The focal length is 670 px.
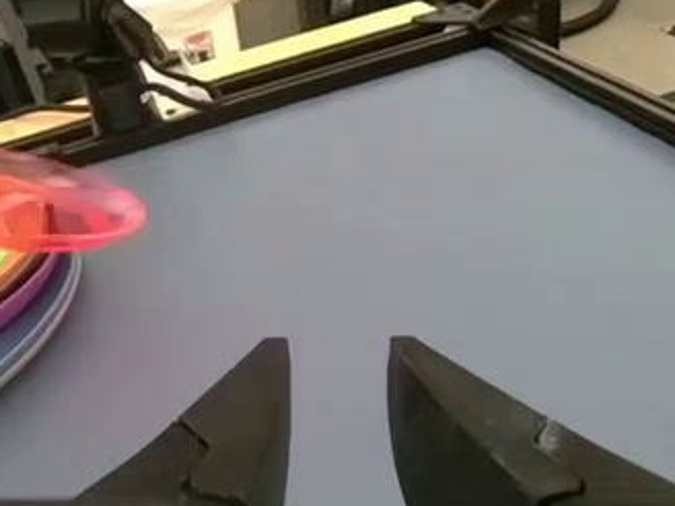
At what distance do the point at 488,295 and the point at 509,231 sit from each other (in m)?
0.06

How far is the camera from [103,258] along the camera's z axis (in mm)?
458

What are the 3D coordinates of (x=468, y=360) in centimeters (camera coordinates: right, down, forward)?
(6.5, 5.5, 34.3)

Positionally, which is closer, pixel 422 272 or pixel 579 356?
pixel 579 356

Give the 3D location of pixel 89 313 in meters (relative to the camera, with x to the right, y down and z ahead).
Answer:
(-0.158, 0.039, 0.408)

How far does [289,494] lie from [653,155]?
0.34 metres

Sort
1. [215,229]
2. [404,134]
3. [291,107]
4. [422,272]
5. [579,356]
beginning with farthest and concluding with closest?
[291,107]
[404,134]
[215,229]
[422,272]
[579,356]

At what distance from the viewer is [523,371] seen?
335mm

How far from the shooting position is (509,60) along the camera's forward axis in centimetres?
63.3

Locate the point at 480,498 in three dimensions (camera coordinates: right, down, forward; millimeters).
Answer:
(15, 26, 71)

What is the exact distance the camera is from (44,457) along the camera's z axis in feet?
1.05

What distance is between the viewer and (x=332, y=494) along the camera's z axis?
289mm

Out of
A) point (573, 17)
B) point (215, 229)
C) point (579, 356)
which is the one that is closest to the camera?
point (579, 356)

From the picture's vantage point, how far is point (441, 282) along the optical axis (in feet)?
1.30

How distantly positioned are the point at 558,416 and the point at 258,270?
199mm

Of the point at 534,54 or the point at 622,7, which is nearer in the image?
the point at 534,54

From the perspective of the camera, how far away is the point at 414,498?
0.09 m

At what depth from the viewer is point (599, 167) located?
470 mm

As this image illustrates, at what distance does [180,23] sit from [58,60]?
68.30 inches

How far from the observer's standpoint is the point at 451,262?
40.8 centimetres

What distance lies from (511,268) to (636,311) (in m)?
0.07

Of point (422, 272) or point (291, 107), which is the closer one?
point (422, 272)

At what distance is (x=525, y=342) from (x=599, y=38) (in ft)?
8.60
